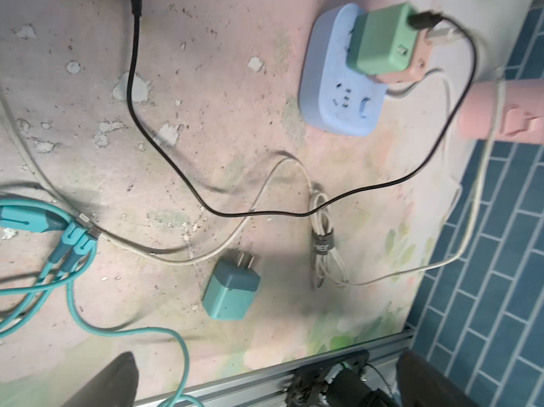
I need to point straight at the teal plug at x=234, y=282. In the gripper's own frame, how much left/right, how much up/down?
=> Move the gripper 2.9 centimeters to the left and 7.9 centimeters down.
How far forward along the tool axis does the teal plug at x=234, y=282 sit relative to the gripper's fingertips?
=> 12.2 centimeters forward.
